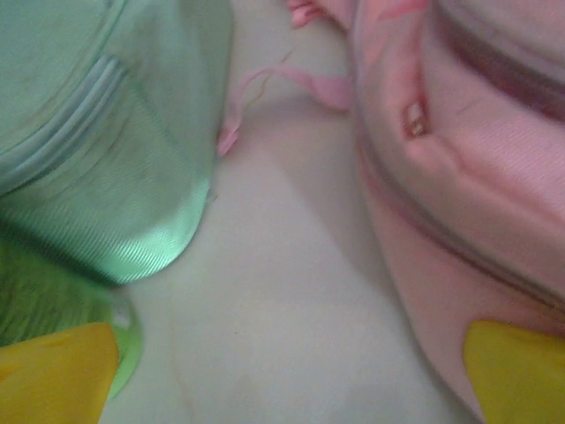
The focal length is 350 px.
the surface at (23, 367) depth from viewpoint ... 2.8 inches.
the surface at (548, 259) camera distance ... 2.8 inches.
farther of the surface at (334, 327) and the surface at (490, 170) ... The surface at (334, 327).
